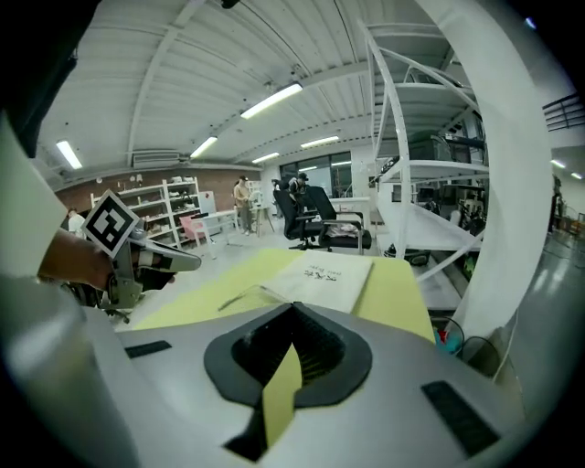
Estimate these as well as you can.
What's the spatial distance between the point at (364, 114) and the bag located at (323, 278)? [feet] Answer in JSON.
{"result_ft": 14.2}

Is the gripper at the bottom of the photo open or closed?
Open

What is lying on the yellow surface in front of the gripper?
A white item with dark writing

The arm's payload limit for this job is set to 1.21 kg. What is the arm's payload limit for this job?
1.21 kg

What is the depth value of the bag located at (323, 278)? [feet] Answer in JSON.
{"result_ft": 1.2}

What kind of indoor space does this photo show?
A workshop or lab-like room

